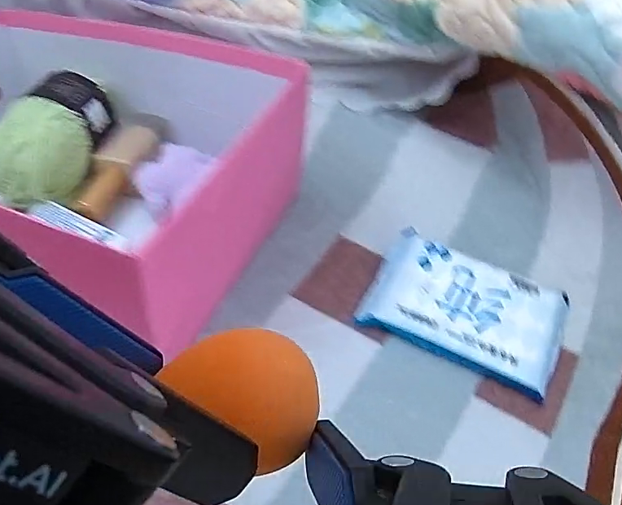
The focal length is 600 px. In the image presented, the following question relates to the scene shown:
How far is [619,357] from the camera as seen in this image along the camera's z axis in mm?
358

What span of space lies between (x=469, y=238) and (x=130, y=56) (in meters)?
0.286

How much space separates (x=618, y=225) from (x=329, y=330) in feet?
0.677

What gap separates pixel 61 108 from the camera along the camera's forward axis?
1.326 feet

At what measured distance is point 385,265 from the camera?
403mm

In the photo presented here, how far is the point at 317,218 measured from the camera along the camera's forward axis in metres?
0.443

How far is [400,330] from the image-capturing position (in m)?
0.368

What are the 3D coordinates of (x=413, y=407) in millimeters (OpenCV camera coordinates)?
(61, 88, 341)

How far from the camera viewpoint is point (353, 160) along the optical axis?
1.570ft

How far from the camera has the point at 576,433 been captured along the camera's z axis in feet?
1.107

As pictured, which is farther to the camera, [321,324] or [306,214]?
[306,214]

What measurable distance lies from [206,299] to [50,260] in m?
0.102

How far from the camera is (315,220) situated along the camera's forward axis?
44.3 centimetres

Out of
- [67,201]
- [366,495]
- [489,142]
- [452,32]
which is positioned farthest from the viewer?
[489,142]

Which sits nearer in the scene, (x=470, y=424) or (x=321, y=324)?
(x=470, y=424)

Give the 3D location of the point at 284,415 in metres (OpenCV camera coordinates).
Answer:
(-0.006, 0.038, 0.140)

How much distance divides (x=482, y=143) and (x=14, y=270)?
417 millimetres

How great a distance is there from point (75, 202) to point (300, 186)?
167 mm

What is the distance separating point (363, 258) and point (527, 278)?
0.391 feet

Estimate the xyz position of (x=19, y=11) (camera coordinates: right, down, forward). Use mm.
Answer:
(-234, -207, 436)

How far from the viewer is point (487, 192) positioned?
0.452m

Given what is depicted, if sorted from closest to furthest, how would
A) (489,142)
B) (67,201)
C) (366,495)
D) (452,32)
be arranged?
(366,495) → (452,32) → (67,201) → (489,142)
